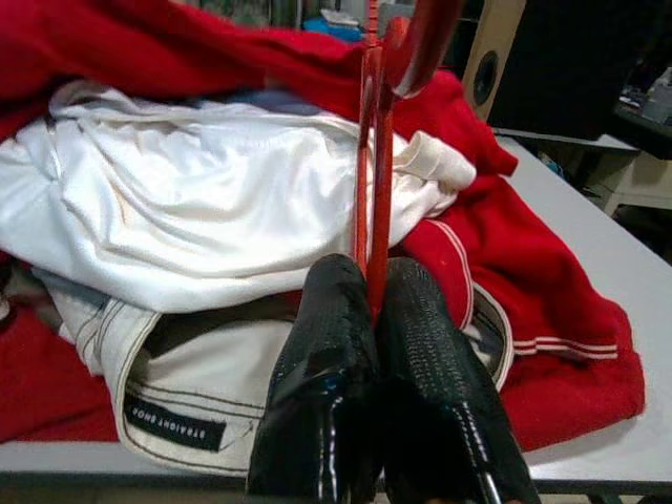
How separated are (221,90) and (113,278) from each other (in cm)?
13.7

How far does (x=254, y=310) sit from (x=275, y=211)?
5.8 centimetres

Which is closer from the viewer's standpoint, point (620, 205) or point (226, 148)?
point (226, 148)

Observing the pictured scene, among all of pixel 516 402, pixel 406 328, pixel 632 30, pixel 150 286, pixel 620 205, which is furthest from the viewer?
pixel 620 205

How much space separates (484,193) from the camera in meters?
0.293

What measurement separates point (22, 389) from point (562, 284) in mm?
320

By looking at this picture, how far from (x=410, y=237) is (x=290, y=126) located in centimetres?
9.4

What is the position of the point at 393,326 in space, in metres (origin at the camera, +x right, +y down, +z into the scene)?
(0.009, 0.013, 0.069)

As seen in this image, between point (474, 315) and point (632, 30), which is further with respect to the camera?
point (632, 30)

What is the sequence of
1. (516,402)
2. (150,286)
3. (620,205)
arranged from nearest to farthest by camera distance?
(150,286) < (516,402) < (620,205)

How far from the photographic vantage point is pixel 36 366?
0.780 ft

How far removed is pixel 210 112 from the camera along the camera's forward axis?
9.87 inches

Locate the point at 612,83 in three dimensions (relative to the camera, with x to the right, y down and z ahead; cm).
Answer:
(59.6, -34.4, 91.2)

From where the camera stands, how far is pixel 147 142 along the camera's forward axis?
237 mm

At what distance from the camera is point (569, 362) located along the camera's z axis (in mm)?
281

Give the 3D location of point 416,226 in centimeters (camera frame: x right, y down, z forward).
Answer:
(4.4, -1.0, 22.8)

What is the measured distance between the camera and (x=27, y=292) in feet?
0.886

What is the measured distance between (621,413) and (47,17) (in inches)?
15.79

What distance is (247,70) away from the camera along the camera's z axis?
0.267m

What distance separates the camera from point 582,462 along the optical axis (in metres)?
0.255

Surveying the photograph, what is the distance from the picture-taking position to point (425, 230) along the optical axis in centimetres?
22.8

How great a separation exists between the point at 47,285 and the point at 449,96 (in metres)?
0.290
